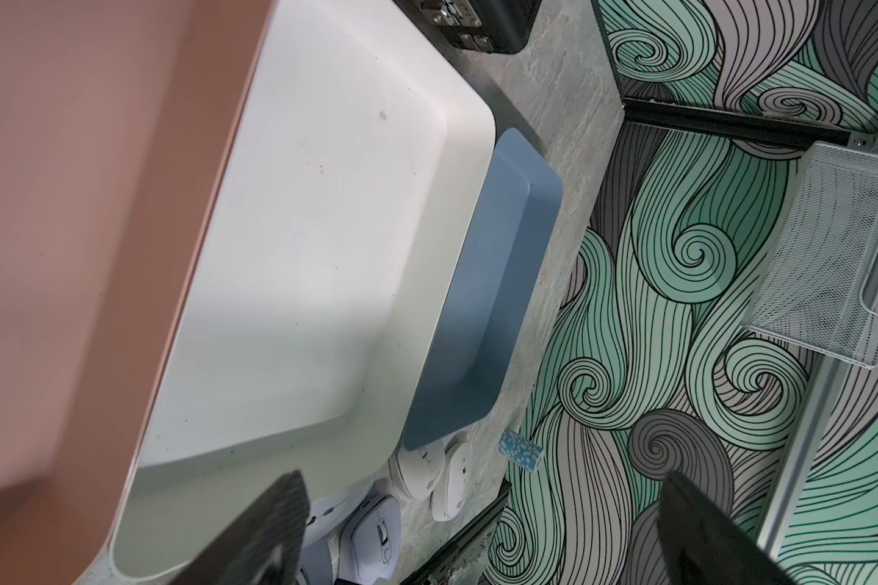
How much further along its pointing direction must the tool tip go to reach the level of the white mice at <420, 467>? Measure in mm. 214
Left or right of the claw is the white mice at <420, 467>? left
